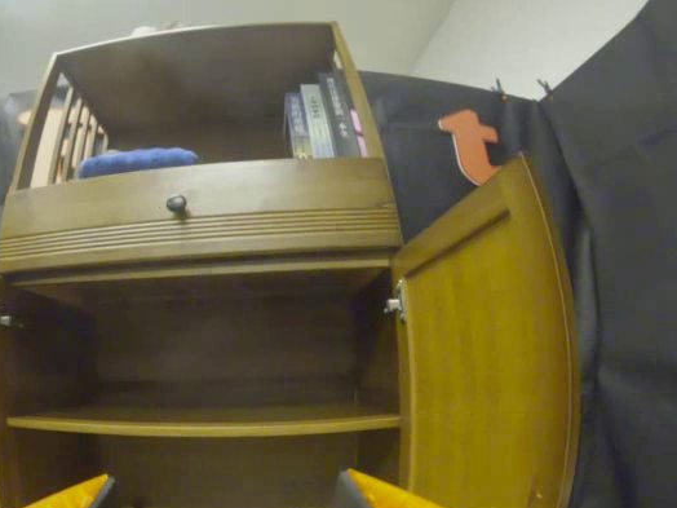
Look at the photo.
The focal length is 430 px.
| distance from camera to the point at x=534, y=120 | 1248 millimetres |
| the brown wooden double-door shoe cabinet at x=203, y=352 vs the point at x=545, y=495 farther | the brown wooden double-door shoe cabinet at x=203, y=352 |
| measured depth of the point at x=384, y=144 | 1082 millimetres |
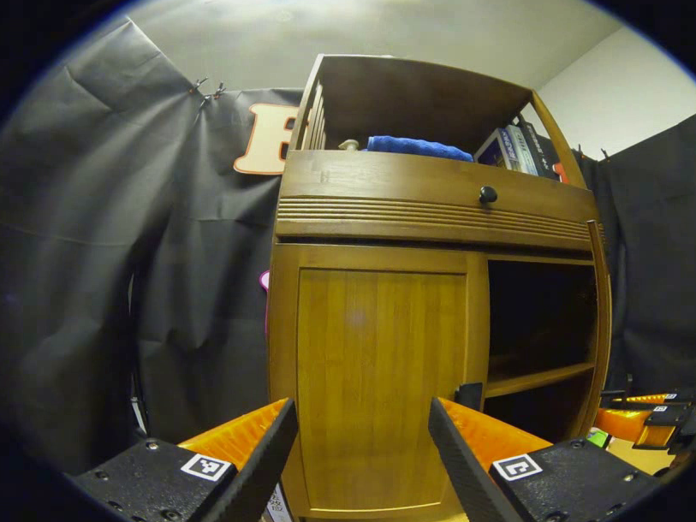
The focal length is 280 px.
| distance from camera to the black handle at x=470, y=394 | 267 millimetres |
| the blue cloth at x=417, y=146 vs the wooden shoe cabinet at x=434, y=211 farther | the blue cloth |
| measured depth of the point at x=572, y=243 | 333 millimetres |
